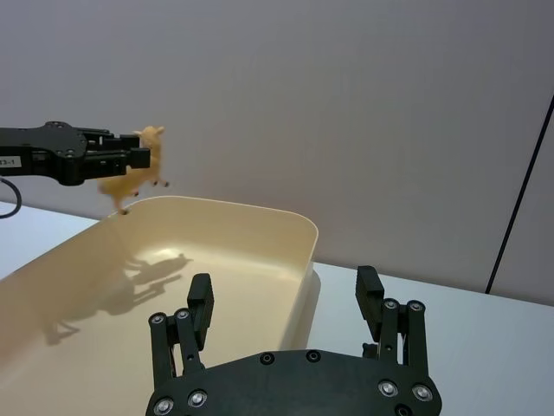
Prompt: Range to the tub at (234, 269) in millimeters? Digits only.
Response: 444

Prompt: Say the depth of pixel (312, 230). Answer in millimeters. Digits only.
Response: 390

Prompt: How far from the camera would you say pixel (254, 15) is in millimeters? Digits only.
Response: 361

Prompt: is pixel (215, 130) behind pixel (499, 219) depth-wise
(Y/N)
Response: Y

Prompt: What distance separates pixel (139, 384) from the camera in millimeters? Digits only.
Response: 299

Prompt: Is pixel (363, 78) less than 500 millimeters out from the lens? (Y/N)
Response: Y

Prompt: Where along the depth axis is pixel (310, 113), counting from the camera in millimeters? Digits only.
Response: 390

